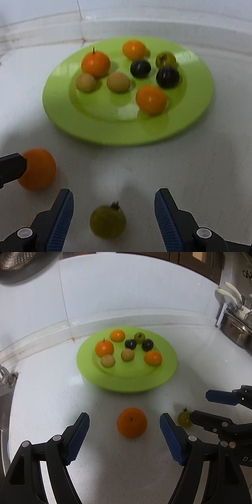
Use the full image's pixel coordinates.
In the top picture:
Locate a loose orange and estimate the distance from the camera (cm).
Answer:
(39, 171), 16.5 cm

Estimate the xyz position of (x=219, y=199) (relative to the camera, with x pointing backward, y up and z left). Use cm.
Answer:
(-16.3, -6.4, -8.4)

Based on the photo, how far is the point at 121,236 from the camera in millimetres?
151

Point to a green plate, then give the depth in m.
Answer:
(198, 104), 0.214 m

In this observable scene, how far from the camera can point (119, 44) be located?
31.8 centimetres

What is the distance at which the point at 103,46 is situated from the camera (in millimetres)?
319

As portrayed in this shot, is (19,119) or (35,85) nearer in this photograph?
(19,119)

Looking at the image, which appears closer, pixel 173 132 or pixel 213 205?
pixel 213 205

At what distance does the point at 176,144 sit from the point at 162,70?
9.4 centimetres

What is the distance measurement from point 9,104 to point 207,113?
0.28m

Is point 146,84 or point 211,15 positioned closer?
point 146,84

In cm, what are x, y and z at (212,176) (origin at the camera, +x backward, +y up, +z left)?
(-17.8, -4.7, -8.1)

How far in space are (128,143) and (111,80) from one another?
9.2cm

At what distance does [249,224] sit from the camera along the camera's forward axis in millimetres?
143

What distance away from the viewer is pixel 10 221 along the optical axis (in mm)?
162

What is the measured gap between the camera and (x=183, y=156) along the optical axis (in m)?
0.20

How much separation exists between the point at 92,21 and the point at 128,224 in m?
0.34

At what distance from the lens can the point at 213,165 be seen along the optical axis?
0.609ft

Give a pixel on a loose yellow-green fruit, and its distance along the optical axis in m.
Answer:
[107, 222], 0.139 m

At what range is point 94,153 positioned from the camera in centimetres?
20.8
